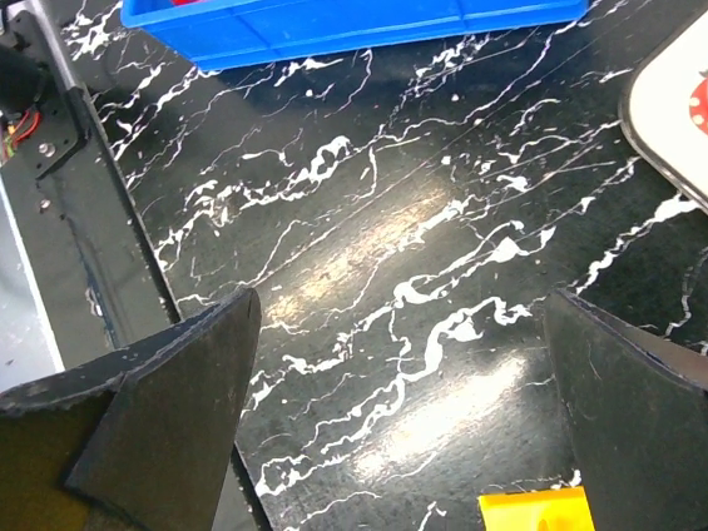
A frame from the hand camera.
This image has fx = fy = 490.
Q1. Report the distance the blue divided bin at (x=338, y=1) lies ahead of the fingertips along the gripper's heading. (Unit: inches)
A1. Approx. 10.4 inches.

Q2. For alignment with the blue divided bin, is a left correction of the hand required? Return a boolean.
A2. True

